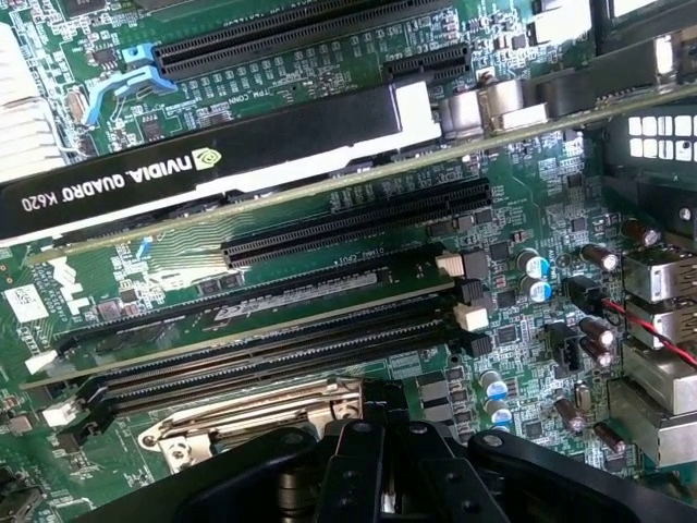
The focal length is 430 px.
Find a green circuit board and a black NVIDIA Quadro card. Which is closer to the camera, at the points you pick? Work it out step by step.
Green circuit board: at (548, 209), depth ≈ 14.8 cm
Black NVIDIA Quadro card: at (294, 144), depth ≈ 7.2 cm
Comparison: 7.2 < 14.8
Closer to the camera: black NVIDIA Quadro card
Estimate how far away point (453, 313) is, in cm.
14.8
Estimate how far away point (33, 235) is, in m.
0.076
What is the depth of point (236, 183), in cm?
7.4
